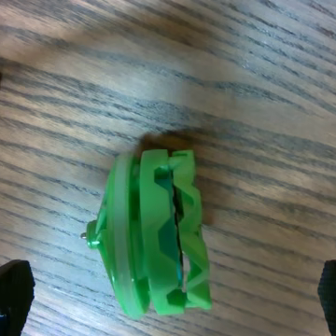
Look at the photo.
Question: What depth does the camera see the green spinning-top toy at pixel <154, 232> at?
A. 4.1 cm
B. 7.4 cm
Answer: B

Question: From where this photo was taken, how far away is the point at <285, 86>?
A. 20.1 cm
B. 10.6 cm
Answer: B

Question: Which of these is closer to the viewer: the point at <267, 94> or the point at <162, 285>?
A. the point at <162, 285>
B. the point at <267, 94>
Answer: A

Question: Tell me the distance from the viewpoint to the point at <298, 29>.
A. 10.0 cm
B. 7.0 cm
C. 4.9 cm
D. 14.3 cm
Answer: A

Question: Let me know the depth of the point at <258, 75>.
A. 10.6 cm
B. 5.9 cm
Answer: A

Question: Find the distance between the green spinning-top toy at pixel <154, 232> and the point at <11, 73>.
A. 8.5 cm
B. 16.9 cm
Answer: A

